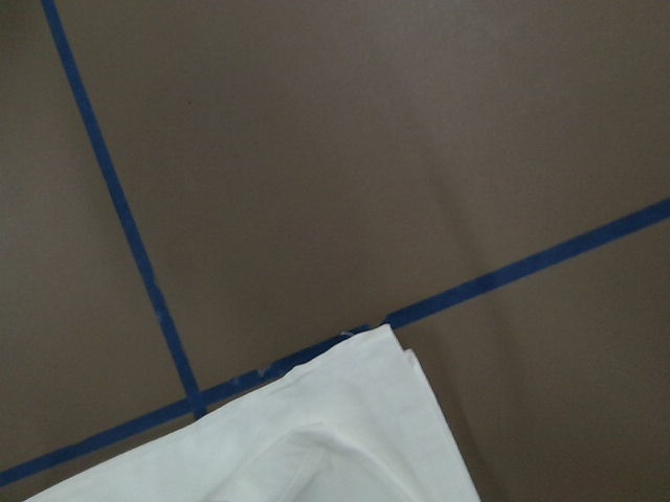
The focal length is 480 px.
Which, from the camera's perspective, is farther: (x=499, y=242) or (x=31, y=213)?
(x=31, y=213)

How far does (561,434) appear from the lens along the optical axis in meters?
0.272

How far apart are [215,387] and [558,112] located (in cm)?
26.9

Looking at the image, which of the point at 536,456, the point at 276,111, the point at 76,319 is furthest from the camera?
the point at 76,319

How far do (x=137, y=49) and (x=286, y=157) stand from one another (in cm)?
13.4

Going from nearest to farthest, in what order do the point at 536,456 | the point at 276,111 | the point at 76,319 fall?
the point at 536,456 < the point at 276,111 < the point at 76,319

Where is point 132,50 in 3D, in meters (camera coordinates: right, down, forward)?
(-0.142, -0.138, 0.336)

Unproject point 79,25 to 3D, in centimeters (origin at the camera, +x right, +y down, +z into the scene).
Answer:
(-18.4, -16.0, 34.5)

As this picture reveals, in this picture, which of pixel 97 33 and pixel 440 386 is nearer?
pixel 440 386

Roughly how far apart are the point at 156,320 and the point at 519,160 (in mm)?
251

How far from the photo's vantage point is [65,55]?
0.347 metres

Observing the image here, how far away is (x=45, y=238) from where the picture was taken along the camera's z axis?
343 millimetres

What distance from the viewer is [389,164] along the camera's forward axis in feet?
0.975

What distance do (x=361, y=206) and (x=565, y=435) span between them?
0.176 metres

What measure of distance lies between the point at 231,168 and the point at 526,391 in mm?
226

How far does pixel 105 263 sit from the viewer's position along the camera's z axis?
332mm

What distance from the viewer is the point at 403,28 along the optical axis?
0.300m

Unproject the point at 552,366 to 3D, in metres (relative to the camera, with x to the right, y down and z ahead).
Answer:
(0.122, 0.066, 0.274)

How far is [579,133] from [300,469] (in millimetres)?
259

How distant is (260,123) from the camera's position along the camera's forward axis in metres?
0.315

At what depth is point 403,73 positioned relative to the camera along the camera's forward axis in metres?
0.298

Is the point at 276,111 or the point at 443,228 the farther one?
the point at 276,111

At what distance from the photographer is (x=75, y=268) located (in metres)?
0.337
